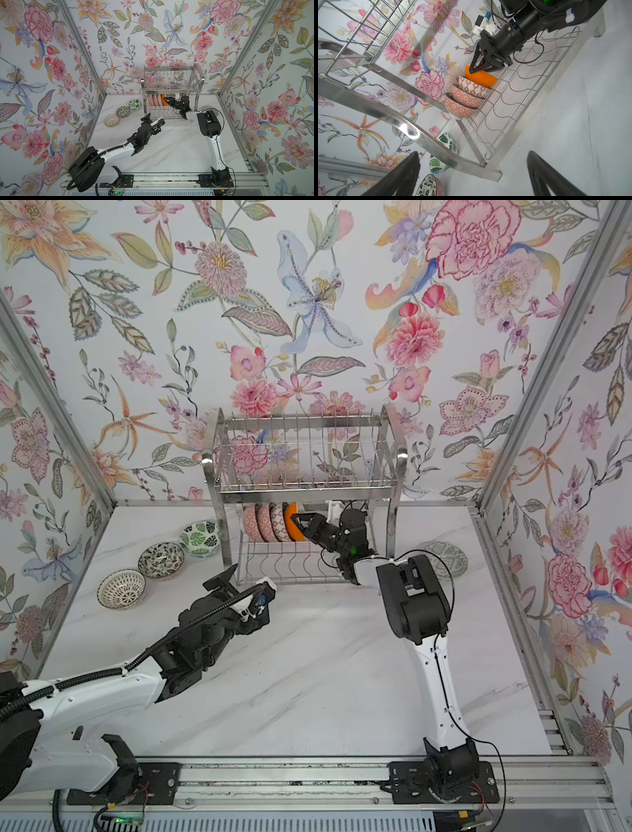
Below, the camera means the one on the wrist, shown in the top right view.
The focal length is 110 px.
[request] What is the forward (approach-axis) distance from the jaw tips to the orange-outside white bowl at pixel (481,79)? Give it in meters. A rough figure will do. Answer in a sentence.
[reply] In the pointing direction, the distance still to close between the jaws and the orange-outside white bowl at pixel (481,79) is 0.23m.
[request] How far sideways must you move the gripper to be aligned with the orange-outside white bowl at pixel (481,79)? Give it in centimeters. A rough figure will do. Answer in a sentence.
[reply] To line the gripper up with the orange-outside white bowl at pixel (481,79), it needs to move 2cm to the right.
